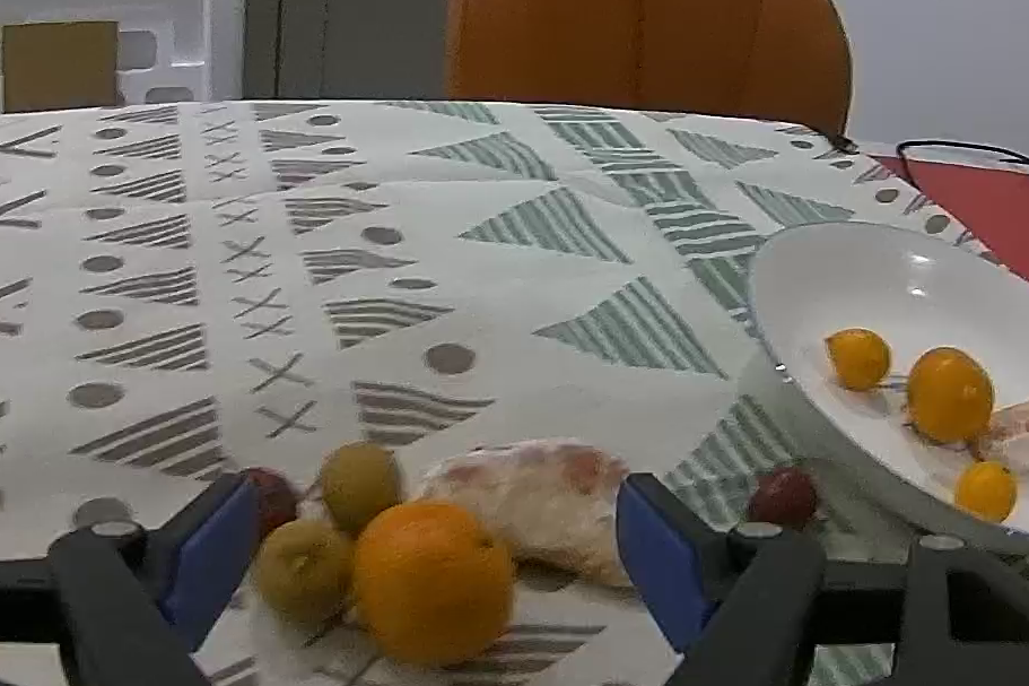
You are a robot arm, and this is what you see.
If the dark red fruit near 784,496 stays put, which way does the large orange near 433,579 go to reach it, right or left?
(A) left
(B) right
(B) right
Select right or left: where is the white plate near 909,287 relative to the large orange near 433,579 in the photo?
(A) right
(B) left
(A) right
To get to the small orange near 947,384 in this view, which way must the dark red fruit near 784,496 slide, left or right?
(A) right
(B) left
(A) right
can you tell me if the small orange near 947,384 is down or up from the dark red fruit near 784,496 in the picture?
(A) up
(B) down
(A) up
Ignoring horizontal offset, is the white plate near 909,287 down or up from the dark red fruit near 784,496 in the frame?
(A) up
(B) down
(A) up
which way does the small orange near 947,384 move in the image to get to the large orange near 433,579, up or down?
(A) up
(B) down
(B) down
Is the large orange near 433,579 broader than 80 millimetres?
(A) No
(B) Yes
(A) No
